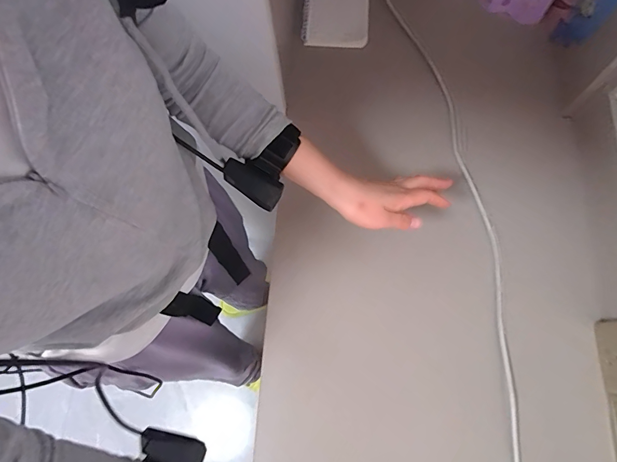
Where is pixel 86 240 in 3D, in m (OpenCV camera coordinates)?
(-0.145, 0.007, 0.250)

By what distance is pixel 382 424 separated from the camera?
1.704 feet

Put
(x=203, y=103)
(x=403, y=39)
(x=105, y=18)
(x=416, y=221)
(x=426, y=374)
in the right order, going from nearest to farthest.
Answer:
(x=105, y=18) → (x=203, y=103) → (x=416, y=221) → (x=426, y=374) → (x=403, y=39)

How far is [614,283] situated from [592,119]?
0.236 metres

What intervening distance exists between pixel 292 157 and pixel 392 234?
9.38 inches

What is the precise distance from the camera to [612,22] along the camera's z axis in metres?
0.512

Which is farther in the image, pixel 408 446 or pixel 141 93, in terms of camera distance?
pixel 408 446

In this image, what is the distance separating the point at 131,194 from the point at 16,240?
0.250ft

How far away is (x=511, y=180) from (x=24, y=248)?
645mm

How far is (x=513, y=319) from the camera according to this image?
22.43 inches

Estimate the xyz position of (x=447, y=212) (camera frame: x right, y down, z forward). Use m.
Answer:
(0.204, -0.026, 0.568)

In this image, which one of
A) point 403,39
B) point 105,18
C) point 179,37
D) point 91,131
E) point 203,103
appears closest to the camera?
point 105,18

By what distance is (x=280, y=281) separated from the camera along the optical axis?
1.969 ft

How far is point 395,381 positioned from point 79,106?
499 millimetres

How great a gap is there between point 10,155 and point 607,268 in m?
0.649

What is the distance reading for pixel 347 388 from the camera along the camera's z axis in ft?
1.784

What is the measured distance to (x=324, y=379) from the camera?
0.549 metres

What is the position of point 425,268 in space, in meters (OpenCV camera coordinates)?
(0.174, 0.056, 0.574)

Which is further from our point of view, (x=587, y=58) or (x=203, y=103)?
(x=587, y=58)

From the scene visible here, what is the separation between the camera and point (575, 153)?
579mm

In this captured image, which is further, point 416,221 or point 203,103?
point 416,221

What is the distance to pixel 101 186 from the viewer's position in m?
0.248

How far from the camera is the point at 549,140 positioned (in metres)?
0.610
